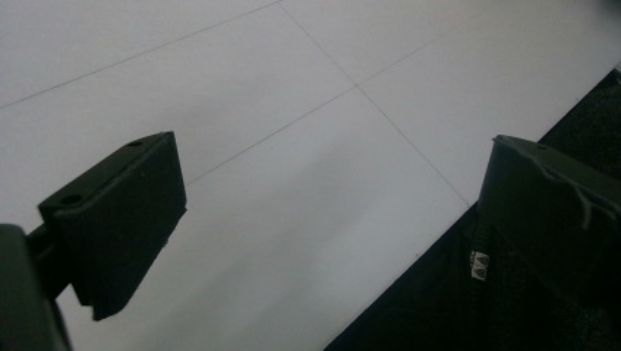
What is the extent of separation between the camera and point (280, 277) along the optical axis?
0.16m

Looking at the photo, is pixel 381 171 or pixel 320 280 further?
pixel 381 171

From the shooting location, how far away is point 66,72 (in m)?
0.18

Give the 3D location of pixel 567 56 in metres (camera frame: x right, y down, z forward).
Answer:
(0.221, -0.103, 0.272)

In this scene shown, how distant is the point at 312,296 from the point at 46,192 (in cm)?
14.1

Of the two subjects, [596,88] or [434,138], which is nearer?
[434,138]

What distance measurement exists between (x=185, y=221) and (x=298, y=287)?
6.6cm

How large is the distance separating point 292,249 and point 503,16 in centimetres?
27.8

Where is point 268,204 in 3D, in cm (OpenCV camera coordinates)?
(-2.3, 1.5, 17.3)

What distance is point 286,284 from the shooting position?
15.8 cm

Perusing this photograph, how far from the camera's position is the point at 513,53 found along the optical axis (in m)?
0.26

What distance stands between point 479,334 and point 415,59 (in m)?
0.19

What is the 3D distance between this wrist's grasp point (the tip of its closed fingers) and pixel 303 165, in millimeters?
79

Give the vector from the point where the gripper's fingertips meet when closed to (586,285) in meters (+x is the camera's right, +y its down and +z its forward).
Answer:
(0.046, 0.025, -0.050)

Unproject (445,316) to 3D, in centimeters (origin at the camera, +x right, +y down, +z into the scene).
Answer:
(7.4, 7.7, 17.2)

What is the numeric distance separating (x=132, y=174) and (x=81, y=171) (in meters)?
0.12

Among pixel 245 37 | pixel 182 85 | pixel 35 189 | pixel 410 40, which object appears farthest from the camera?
pixel 410 40

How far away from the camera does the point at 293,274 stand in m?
0.16

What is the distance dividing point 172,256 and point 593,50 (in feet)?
1.23

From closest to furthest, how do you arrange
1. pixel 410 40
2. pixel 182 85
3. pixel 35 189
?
pixel 35 189 < pixel 182 85 < pixel 410 40

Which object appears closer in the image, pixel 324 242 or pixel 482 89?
pixel 324 242

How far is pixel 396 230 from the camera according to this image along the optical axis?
0.18 m

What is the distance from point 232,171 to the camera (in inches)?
6.99

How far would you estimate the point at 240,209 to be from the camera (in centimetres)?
16.9

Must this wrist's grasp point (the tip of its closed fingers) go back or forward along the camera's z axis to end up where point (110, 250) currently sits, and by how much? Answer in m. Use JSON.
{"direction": "back", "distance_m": 0.044}

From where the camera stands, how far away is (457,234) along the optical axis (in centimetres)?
19.0

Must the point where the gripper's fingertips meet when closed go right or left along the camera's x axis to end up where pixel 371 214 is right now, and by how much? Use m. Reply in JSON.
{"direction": "right", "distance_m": 0.030}
